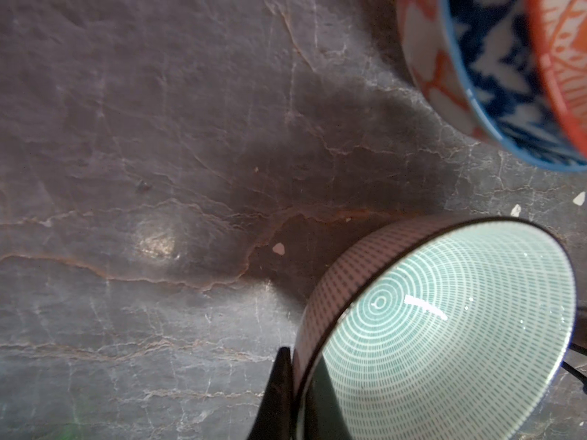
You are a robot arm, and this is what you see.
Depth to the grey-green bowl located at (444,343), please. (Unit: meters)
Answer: 0.123 meters
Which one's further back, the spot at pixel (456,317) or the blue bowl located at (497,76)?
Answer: the spot at pixel (456,317)
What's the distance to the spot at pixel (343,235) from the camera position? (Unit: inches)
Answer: 5.1 inches
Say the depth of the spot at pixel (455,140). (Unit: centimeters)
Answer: 12.7 centimeters
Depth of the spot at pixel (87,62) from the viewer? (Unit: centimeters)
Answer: 9.2 centimeters
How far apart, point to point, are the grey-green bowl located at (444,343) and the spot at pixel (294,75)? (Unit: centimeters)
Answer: 13.8 centimeters
